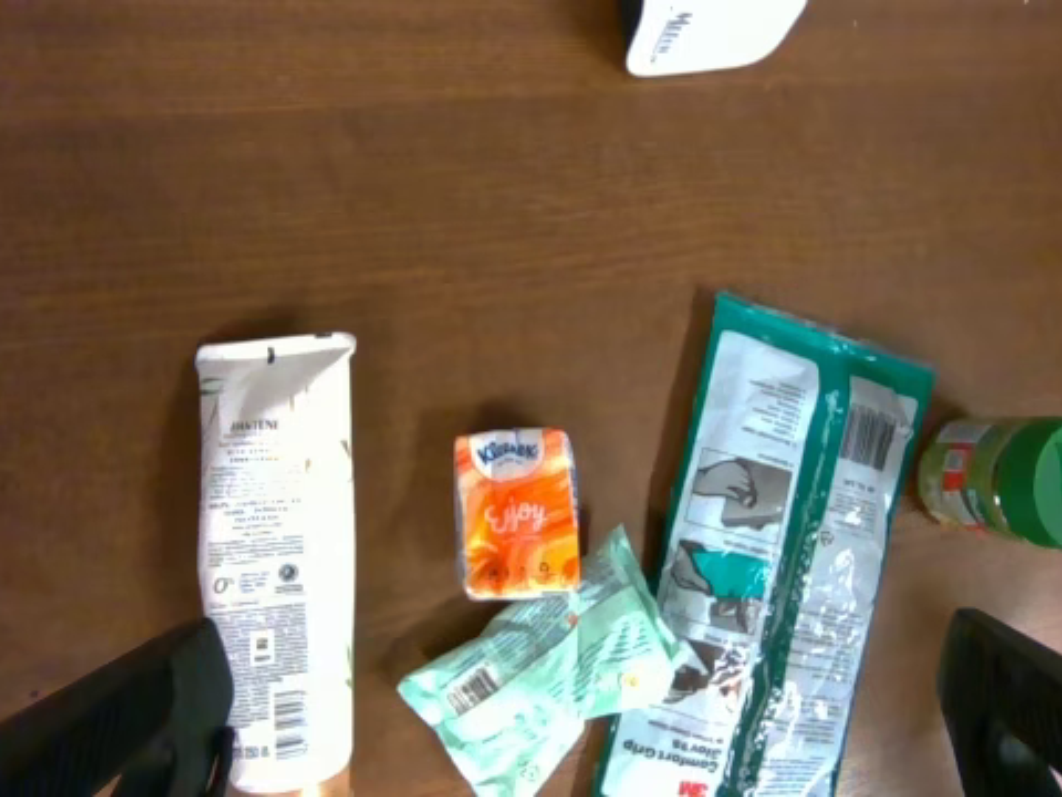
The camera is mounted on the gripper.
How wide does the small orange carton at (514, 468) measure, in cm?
5.4
